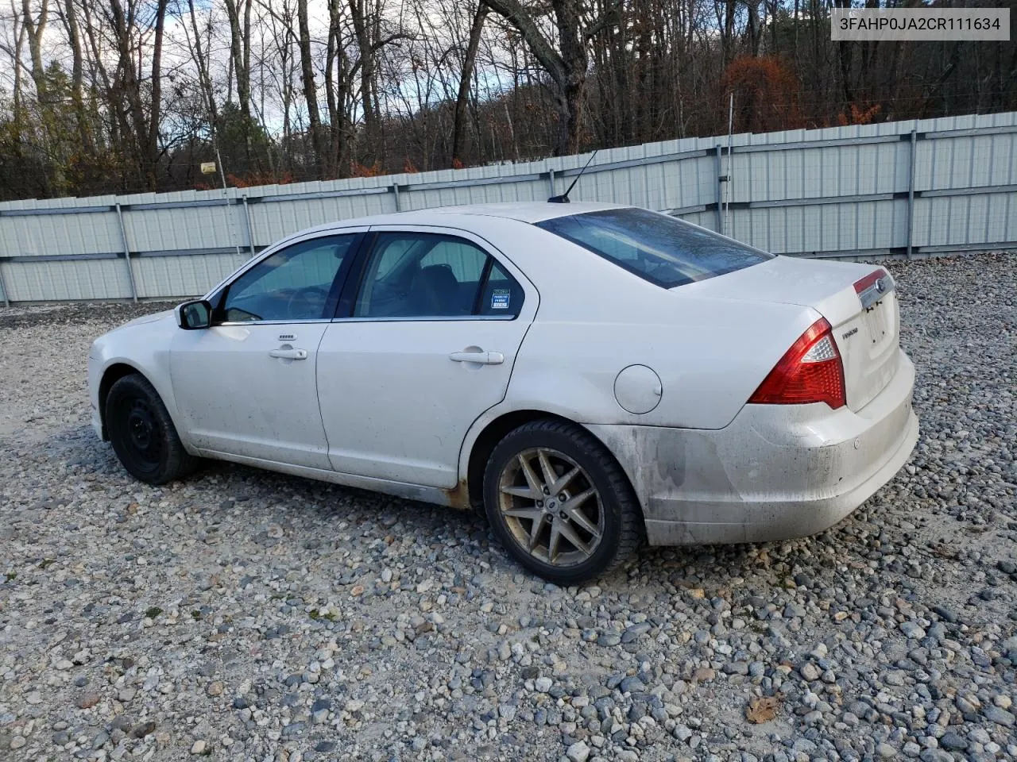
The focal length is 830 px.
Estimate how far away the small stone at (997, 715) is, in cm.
252.7
